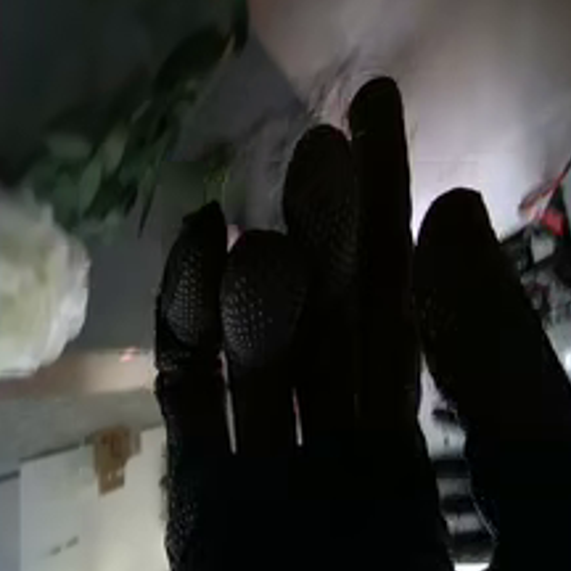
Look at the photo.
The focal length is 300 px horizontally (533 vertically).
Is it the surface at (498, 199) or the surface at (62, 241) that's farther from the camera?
The surface at (498, 199)
